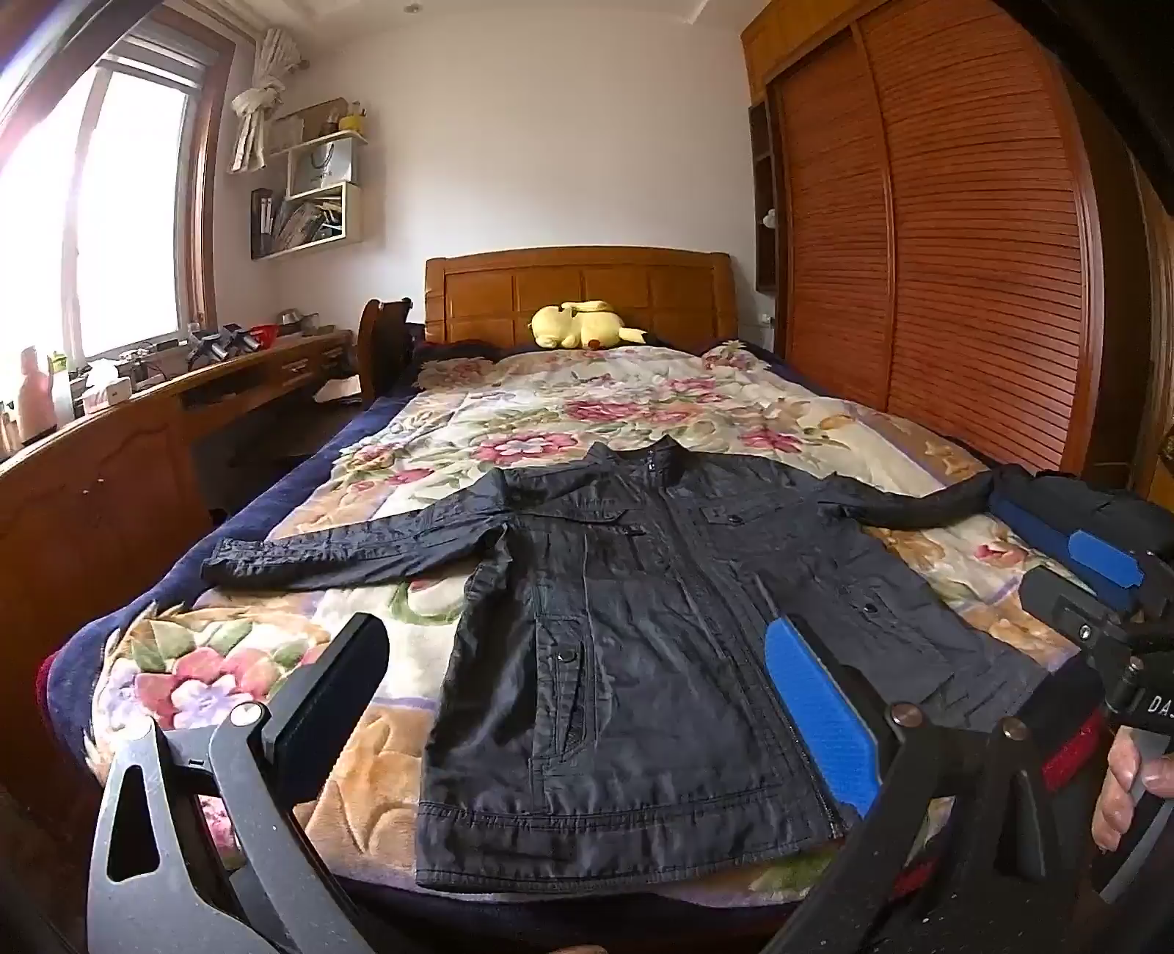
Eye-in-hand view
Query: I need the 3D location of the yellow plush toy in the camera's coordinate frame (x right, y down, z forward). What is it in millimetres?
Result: (29, -703, 1759)
